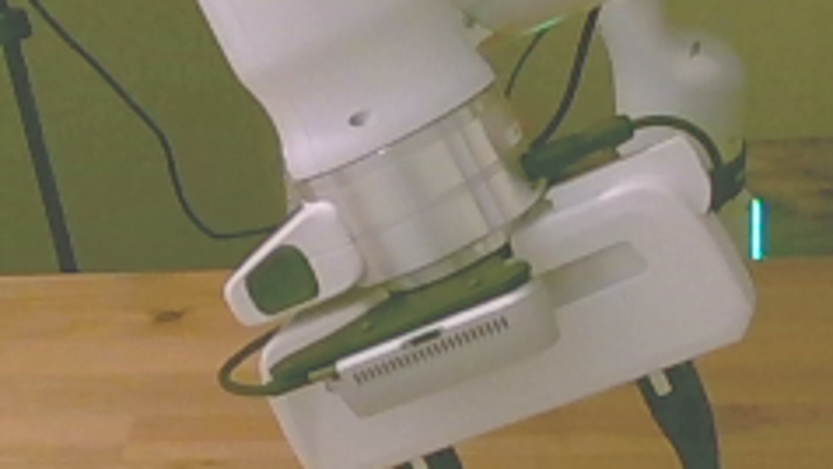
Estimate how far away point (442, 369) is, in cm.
54.8
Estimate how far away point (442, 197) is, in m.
0.49
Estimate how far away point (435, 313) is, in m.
0.54
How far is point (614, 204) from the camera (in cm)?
50.4
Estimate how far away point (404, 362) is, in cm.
55.0
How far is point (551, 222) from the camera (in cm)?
51.3
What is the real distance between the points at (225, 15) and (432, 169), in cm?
9.1
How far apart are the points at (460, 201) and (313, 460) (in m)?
0.14
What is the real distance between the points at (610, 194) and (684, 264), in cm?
3.8
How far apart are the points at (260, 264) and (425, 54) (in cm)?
10.5
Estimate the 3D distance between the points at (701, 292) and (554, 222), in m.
0.06
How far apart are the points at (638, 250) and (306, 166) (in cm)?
12.7
